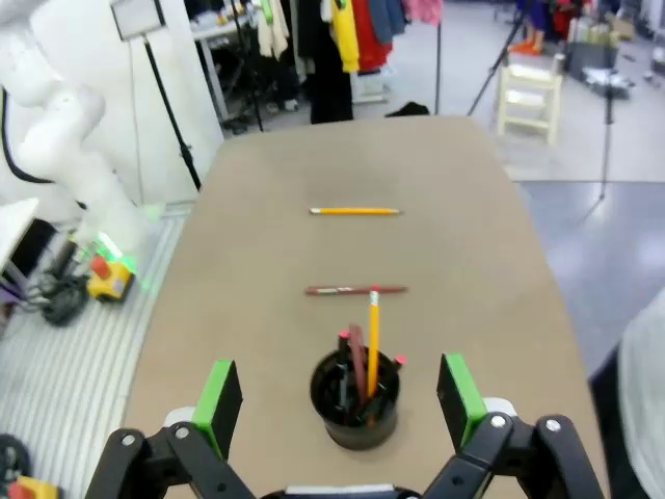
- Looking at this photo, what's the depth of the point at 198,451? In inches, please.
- It's 3.3 in away.
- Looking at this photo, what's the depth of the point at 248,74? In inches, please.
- It's 108.1 in away.
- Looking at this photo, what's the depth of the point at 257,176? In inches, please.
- It's 28.9 in away.
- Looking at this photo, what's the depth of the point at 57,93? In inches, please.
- It's 21.6 in away.
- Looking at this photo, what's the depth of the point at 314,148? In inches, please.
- It's 30.5 in away.
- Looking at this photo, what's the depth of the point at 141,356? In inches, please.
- It's 19.2 in away.
